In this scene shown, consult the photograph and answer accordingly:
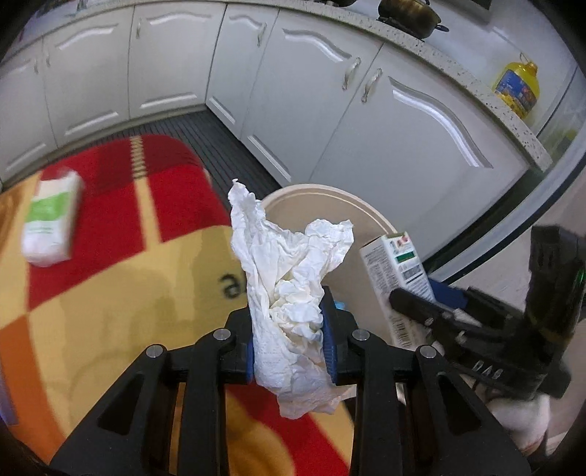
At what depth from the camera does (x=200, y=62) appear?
86.0 cm

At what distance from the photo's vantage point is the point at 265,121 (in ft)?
2.679

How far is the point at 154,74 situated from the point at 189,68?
194mm

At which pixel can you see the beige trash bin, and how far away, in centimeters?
[329, 193], 35.7 centimeters

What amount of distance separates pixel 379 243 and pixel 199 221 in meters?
0.143

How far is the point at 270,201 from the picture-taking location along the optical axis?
0.296 meters

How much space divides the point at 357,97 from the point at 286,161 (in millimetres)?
387

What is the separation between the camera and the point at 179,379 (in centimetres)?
6.4

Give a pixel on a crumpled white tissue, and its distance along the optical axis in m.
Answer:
[289, 278], 0.112 m

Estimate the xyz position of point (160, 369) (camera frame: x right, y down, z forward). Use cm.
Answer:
(-4.2, 4.3, 5.6)

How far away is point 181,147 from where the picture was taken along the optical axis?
8.50 inches

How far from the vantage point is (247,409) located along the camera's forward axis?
108mm

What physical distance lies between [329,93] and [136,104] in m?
1.002

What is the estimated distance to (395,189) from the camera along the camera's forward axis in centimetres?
53.9

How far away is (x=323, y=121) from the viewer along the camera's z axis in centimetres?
61.8

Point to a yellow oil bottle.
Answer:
(516, 87)

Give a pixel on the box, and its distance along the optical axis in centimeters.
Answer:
(399,278), 15.5 centimeters

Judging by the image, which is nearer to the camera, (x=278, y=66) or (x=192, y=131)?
(x=278, y=66)

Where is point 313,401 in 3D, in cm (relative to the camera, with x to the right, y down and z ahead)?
(1.2, 7.8, 8.8)

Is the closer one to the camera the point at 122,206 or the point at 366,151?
the point at 122,206

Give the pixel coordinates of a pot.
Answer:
(407, 14)

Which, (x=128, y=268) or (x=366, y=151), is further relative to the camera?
(x=366, y=151)
